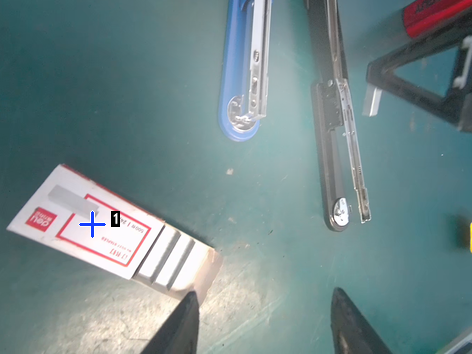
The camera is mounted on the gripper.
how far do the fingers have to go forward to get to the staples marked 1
about 5.1 cm
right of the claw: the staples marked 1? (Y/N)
N
